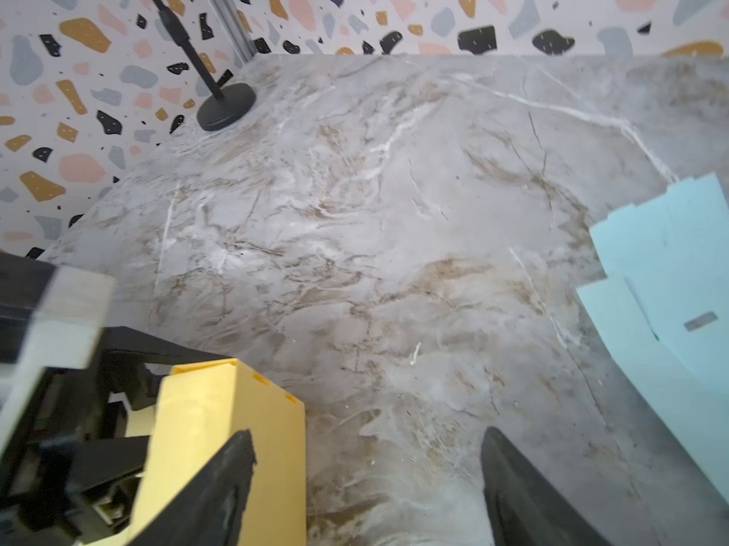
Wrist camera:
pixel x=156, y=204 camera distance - 47.3 centimetres.
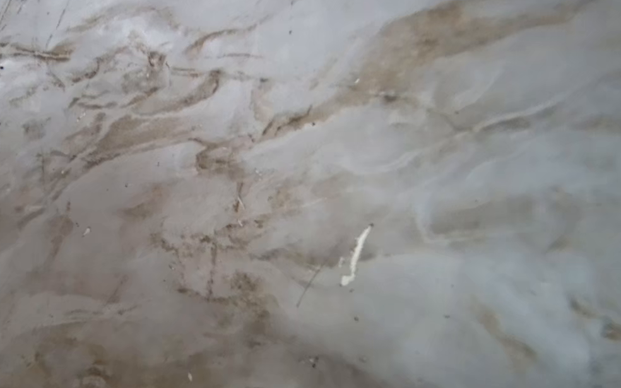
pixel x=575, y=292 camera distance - 12.4 centimetres.
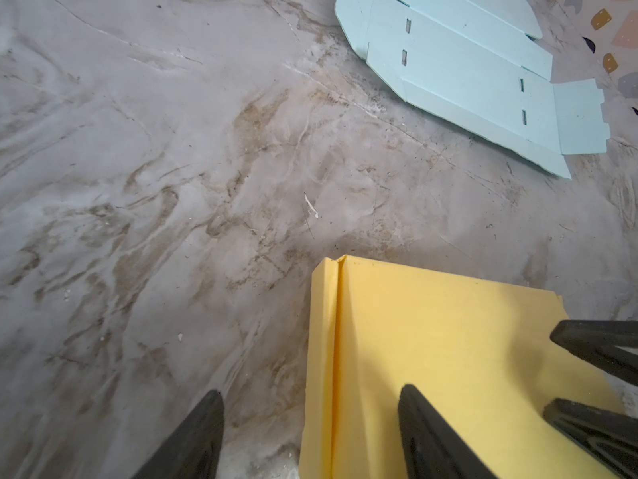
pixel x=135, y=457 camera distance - 12.1 centimetres.
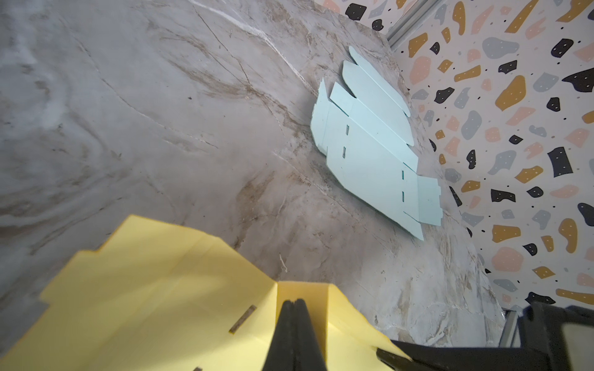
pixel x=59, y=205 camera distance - 13.9 centimetres.
